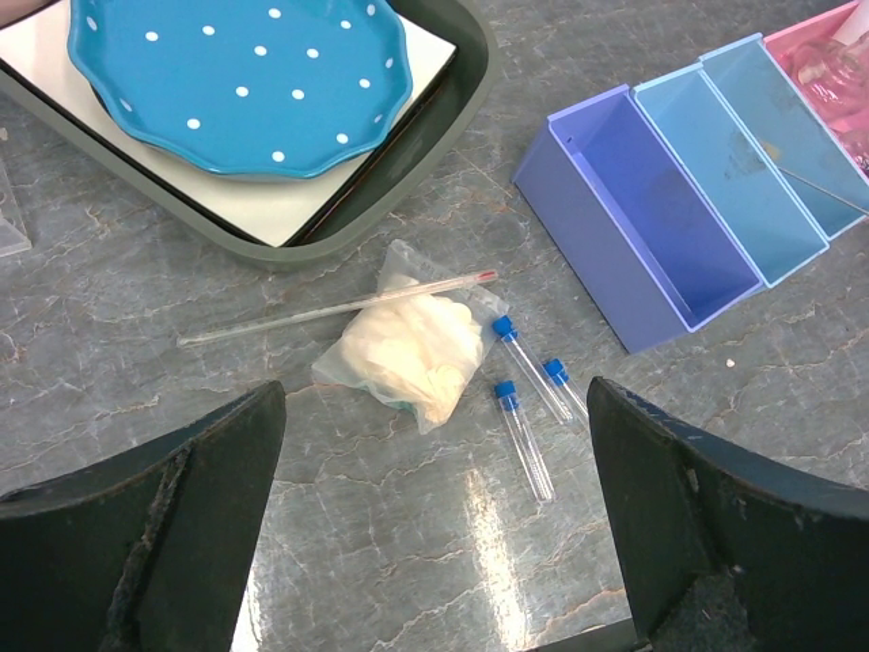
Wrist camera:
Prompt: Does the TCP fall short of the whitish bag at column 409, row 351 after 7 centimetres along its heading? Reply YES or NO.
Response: YES

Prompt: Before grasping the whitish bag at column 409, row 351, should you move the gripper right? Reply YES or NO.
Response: NO

